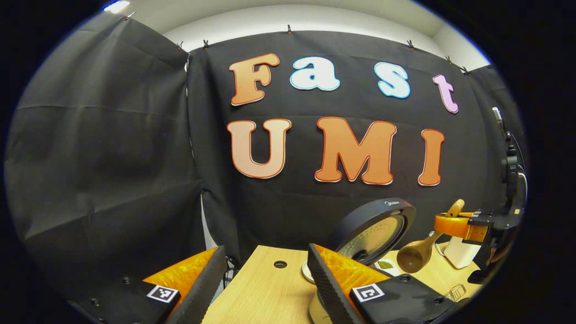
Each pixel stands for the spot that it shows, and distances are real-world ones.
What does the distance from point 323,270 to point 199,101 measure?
3.517 ft

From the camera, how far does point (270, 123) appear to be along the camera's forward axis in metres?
0.821

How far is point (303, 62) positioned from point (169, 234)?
1194 mm

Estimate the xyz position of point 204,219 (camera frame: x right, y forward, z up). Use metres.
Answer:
(-0.518, 0.957, -0.410)

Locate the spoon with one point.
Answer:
(416,253)

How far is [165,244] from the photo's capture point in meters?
0.590

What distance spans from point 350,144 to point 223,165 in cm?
68.3

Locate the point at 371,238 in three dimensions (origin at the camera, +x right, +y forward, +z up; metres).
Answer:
(0.204, 0.341, -0.196)

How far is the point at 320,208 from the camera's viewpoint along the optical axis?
806 millimetres

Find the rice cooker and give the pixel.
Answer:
(326,320)

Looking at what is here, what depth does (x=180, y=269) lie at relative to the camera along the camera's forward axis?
0.079m

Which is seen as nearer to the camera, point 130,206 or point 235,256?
point 130,206

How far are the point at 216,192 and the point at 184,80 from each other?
84.0cm

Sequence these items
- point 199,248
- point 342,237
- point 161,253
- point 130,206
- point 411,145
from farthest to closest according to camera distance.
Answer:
point 199,248 > point 411,145 > point 161,253 > point 130,206 > point 342,237

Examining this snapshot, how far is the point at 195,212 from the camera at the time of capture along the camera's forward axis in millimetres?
875

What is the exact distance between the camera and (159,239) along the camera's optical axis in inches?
22.02

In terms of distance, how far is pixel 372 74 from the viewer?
71.8 centimetres

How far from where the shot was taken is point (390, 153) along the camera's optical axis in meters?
0.726

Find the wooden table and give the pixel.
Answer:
(252, 313)

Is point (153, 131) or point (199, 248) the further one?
point (199, 248)
